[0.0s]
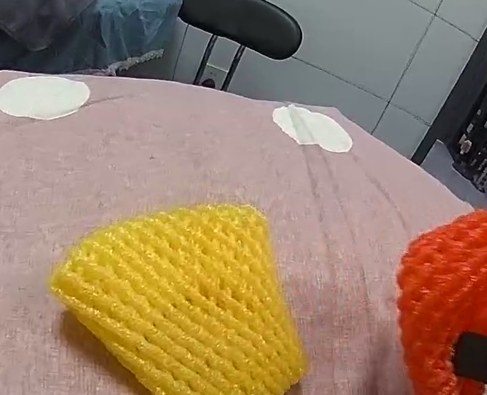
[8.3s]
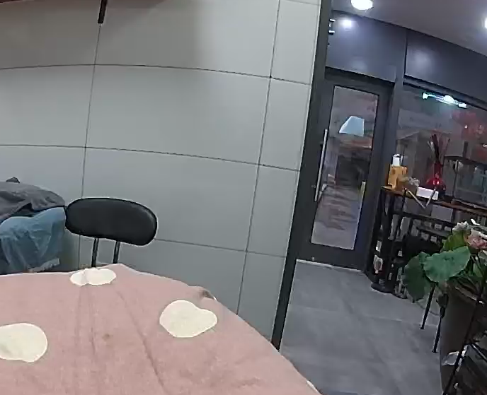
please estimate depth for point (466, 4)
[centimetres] 329.6
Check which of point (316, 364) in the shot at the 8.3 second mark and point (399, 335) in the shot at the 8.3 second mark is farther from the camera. point (399, 335) in the shot at the 8.3 second mark
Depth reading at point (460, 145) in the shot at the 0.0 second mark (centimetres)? 388.4
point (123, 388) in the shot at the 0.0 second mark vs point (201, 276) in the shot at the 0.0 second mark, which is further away point (201, 276) in the shot at the 0.0 second mark
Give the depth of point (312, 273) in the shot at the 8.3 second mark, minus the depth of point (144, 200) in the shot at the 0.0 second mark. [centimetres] 397.6
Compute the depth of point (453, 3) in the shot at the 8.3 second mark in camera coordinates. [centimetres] 337.3
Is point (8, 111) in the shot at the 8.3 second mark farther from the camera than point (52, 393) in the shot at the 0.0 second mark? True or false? True
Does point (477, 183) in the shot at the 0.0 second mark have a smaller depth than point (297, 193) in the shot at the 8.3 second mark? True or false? False
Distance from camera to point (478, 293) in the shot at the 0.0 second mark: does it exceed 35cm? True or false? False
